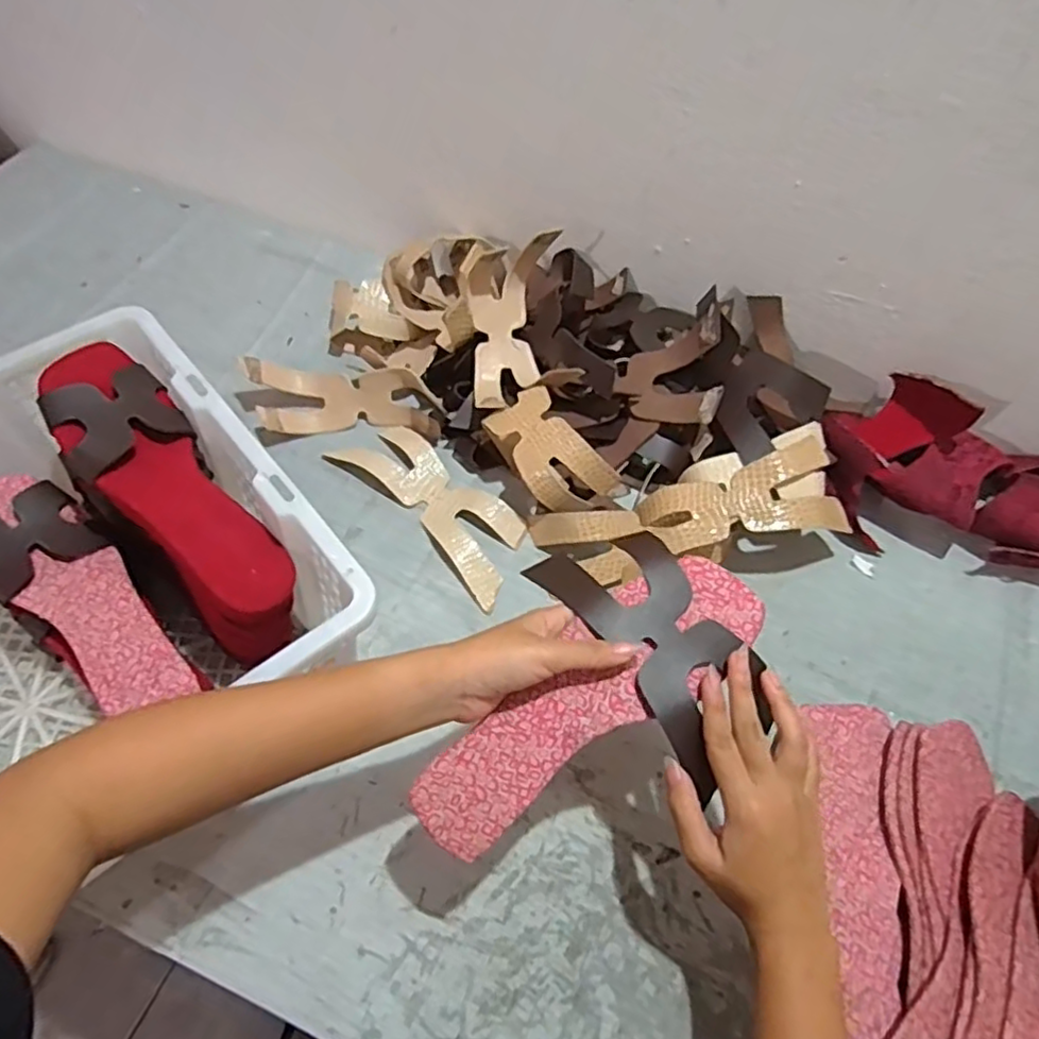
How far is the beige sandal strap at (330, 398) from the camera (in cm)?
69.2
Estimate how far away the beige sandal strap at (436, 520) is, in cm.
66.3
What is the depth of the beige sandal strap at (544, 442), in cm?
62.7
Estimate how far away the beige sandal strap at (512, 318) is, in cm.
66.7
